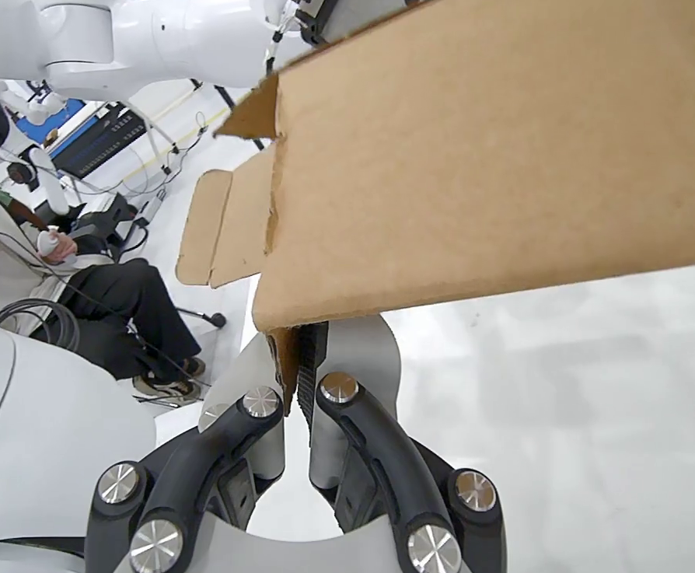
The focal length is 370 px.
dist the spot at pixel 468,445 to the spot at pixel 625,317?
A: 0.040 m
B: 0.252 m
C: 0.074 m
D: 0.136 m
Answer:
D
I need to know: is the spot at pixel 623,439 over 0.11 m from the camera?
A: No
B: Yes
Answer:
B
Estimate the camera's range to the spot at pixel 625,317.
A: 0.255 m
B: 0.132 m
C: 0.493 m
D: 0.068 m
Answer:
A
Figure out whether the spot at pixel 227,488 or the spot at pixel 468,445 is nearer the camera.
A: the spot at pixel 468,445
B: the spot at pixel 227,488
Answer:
B
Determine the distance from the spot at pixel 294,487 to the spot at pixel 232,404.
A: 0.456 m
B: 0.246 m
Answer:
B
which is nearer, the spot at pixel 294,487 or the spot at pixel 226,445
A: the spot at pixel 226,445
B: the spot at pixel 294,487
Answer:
A
